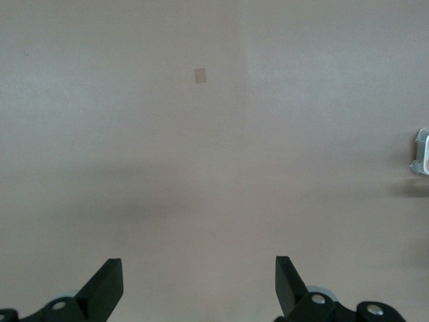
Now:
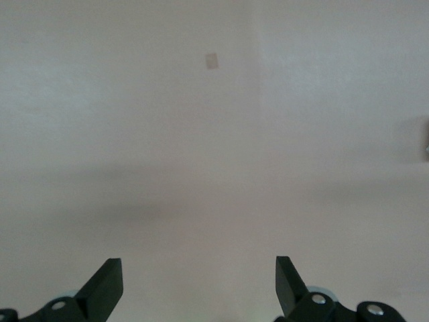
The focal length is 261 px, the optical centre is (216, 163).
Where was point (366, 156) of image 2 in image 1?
[350, 171]
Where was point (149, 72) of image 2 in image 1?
[141, 84]
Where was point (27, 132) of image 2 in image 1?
[25, 138]
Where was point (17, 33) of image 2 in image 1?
[20, 46]
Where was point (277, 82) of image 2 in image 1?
[263, 97]
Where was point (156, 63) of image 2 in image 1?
[148, 76]
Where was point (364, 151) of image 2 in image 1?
[347, 166]
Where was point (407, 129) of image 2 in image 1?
[390, 145]
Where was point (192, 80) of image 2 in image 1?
[181, 93]
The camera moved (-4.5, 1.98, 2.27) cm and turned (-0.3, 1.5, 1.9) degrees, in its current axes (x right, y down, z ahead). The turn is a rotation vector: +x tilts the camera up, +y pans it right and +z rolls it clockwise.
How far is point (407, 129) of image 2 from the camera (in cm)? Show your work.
In image 1: (390, 145)
Lens distortion: small
With the camera's turn undone = (390, 145) rotated by (0.3, -1.5, -1.9) degrees = (380, 138)
Parallax in x = 380 - 407 = -27 px
Pixels from centre = 380 - 216 = 164 px
Depth = (focal length * move right - pixels from centre * move ahead) / parallax = (261 * (-4.5) - 164 * 2.27) / (-27) = (-1174.5 - 372.28) / (-27) = -1546.78 / (-27) = 57.3 cm
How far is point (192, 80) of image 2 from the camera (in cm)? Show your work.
In image 1: (181, 93)
Lens distortion: small
With the camera's turn undone = (181, 93) rotated by (0.3, -1.5, -1.9) degrees = (172, 93)
Parallax in x = 172 - 192 = -20 px
Pixels from centre = 172 - 216 = -44 px
Depth = (focal length * move right - pixels from centre * move ahead) / parallax = (261 * (-4.5) - (-44) * 2.27) / (-20) = (-1174.5 - (-99.88)) / (-20) = -1074.62 / (-20) = 53.7 cm
